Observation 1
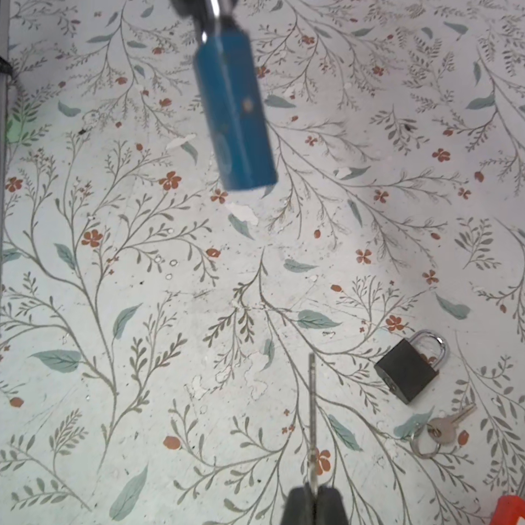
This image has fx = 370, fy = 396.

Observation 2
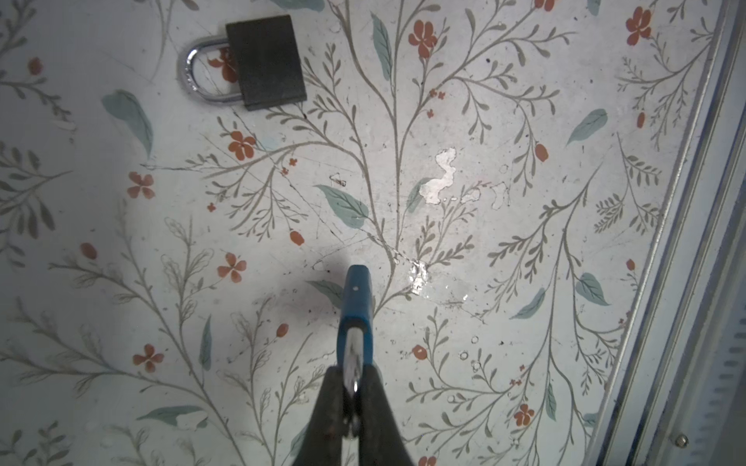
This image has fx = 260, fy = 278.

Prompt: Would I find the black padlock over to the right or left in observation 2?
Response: left

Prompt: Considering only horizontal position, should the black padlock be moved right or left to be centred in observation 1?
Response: left

